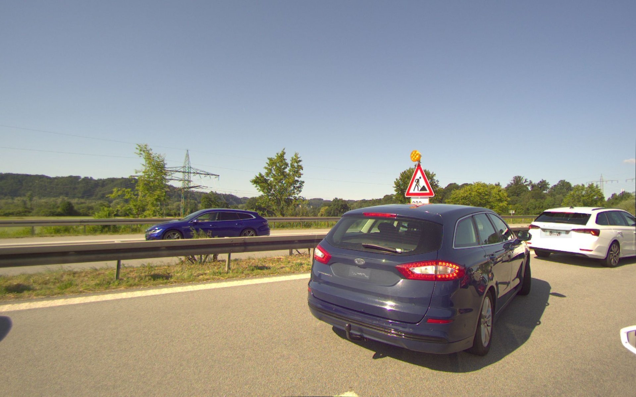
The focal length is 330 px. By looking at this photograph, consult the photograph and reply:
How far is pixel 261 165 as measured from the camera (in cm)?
2823

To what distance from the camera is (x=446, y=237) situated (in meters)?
2.97

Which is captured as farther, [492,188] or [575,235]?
[492,188]

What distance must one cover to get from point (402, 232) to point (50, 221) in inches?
708

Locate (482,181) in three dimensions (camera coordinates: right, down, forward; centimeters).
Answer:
(2270, -267, 4558)

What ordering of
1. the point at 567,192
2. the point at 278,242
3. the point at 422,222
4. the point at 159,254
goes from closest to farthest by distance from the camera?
the point at 422,222
the point at 159,254
the point at 278,242
the point at 567,192

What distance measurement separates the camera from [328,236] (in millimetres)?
3586

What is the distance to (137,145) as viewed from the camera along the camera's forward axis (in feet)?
70.4

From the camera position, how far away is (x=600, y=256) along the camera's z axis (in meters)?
8.14

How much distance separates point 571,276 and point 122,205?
23.2 metres

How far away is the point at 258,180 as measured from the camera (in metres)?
27.8

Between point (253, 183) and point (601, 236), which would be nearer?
point (601, 236)

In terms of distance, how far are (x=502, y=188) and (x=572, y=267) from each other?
4086 centimetres

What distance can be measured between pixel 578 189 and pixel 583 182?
1.57 metres

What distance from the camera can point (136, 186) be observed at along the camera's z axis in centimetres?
2146

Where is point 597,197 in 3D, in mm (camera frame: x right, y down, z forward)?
(50843, -566, 59954)

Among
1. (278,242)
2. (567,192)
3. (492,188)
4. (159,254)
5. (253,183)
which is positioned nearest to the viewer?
(159,254)

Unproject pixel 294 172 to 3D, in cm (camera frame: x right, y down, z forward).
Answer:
(-222, -241, 2859)

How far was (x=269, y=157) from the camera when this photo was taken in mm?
27873

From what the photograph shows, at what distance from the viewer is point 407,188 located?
34.8 ft

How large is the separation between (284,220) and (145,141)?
45.4ft

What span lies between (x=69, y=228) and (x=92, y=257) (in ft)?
52.9

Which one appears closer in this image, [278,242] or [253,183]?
[278,242]
